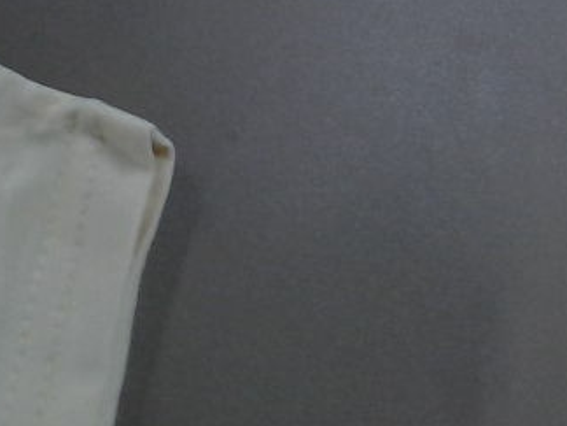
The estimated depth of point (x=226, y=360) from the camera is 179 mm.
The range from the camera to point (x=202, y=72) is 187 mm.
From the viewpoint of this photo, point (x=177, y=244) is 181 mm away.
